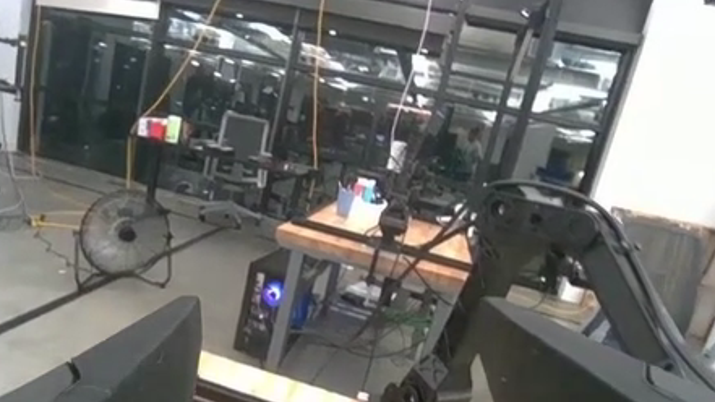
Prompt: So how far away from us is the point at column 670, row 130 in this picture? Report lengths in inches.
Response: 177.4in

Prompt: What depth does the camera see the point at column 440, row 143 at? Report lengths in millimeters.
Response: 4578mm

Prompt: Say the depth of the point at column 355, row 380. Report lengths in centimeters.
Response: 240.9cm

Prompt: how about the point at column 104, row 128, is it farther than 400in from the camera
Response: no

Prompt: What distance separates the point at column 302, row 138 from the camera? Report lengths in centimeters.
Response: 489.3cm

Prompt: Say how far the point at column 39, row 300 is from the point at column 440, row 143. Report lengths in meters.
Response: 3.247m

